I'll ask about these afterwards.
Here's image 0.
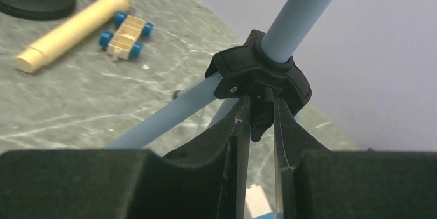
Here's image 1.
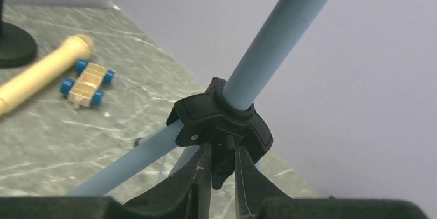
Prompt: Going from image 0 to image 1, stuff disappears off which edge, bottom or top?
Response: bottom

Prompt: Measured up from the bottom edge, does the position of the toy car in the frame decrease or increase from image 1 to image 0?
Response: increase

